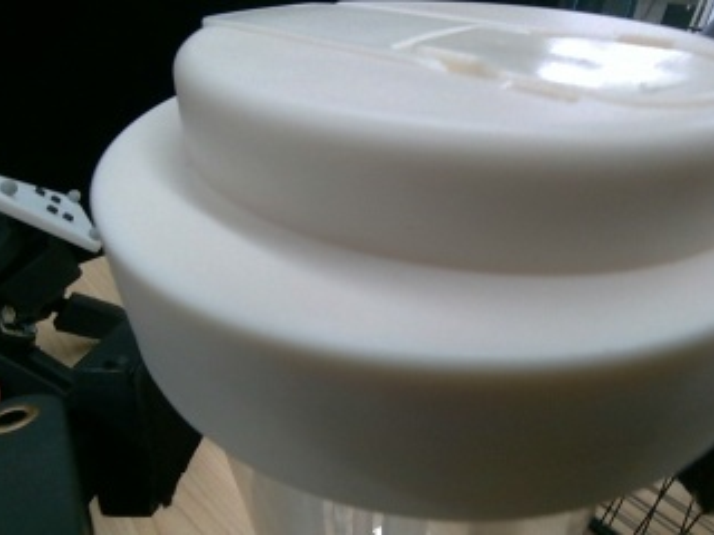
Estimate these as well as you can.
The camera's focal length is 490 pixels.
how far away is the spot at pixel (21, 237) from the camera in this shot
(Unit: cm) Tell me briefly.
The distance from the camera to the spot at pixel (21, 237) is 19.6 centimetres.

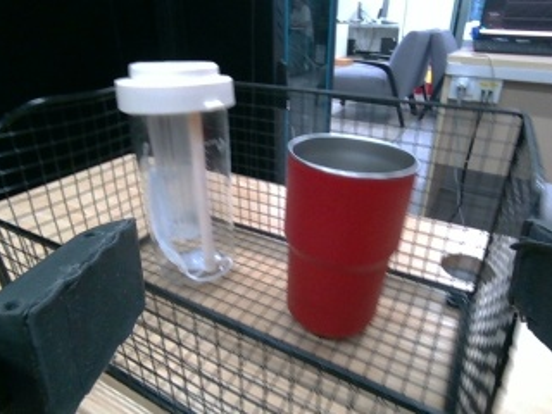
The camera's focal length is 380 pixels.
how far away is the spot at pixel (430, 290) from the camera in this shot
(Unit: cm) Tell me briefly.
The distance from the camera to the spot at pixel (430, 290) is 32.9 centimetres.

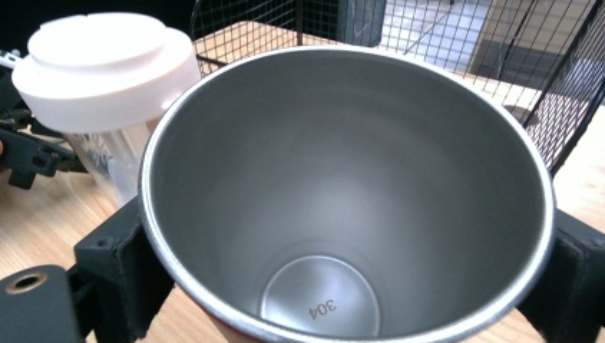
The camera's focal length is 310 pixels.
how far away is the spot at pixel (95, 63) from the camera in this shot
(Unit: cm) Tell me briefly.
The distance from the camera to the spot at pixel (95, 63) is 13.3 centimetres.

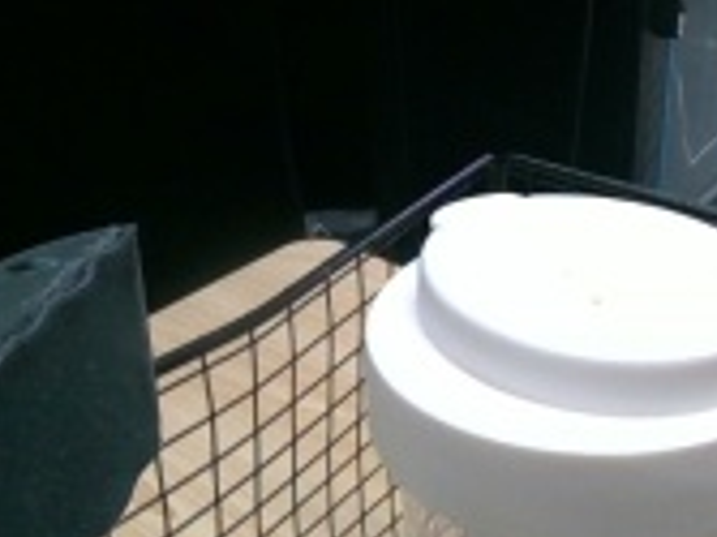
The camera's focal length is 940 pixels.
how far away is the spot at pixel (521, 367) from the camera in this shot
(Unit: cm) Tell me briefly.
The distance from the camera to the spot at pixel (521, 367) is 14.8 centimetres.

